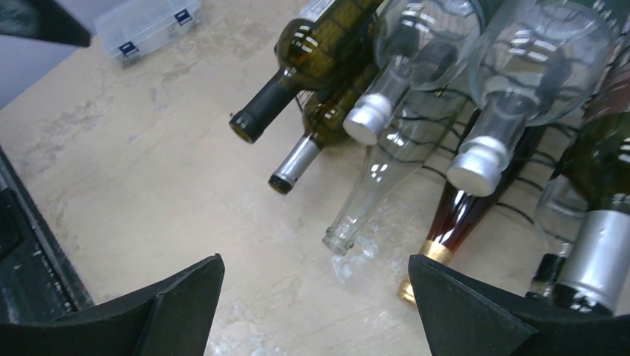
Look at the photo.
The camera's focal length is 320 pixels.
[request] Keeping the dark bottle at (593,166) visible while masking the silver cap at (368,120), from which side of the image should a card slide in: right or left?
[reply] left
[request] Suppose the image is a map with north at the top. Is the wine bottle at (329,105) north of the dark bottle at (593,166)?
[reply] yes
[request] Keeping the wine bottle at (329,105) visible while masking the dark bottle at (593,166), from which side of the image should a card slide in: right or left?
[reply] right
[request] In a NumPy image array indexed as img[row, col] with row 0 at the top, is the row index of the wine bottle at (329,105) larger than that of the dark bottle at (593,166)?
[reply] no
